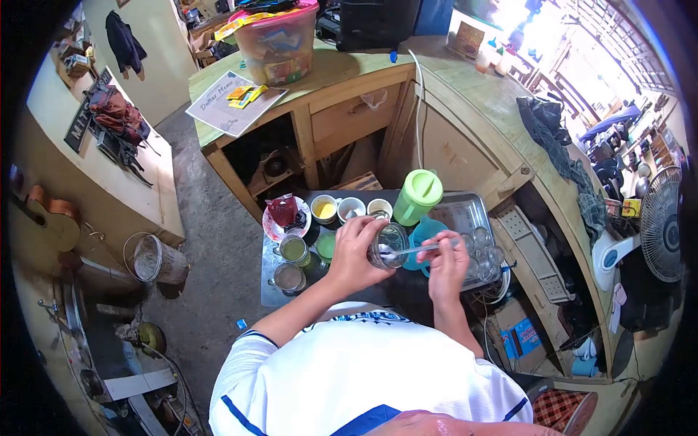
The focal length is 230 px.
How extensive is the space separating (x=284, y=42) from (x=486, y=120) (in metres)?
0.661

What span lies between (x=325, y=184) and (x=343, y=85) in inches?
20.32

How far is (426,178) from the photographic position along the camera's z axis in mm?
590

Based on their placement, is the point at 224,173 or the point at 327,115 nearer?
the point at 224,173

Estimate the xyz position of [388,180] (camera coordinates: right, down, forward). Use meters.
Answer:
(0.210, -0.193, 1.348)

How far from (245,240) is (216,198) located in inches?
19.29

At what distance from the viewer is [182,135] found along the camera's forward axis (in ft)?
6.878

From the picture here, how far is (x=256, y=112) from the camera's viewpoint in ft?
1.710

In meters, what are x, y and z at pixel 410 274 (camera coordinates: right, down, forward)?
(0.181, 0.194, 0.675)

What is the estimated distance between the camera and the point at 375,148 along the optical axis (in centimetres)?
131.7

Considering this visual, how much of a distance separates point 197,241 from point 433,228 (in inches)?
67.43

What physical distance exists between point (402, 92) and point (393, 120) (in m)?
0.187

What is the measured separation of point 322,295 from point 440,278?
0.190m

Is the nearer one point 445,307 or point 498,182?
point 445,307

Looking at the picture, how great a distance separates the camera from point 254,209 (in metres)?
0.826

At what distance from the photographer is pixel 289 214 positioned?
2.337 feet

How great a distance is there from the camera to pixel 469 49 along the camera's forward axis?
2.328 feet

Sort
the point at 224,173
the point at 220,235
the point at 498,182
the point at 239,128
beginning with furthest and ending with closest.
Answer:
the point at 220,235 > the point at 498,182 > the point at 224,173 > the point at 239,128

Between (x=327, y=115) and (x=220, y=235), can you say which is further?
(x=220, y=235)

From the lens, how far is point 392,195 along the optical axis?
75.4cm

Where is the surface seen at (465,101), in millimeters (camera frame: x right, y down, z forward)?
(387, -383, 637)

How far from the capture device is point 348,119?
30.84 inches

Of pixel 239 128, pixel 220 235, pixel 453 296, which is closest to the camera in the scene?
pixel 453 296
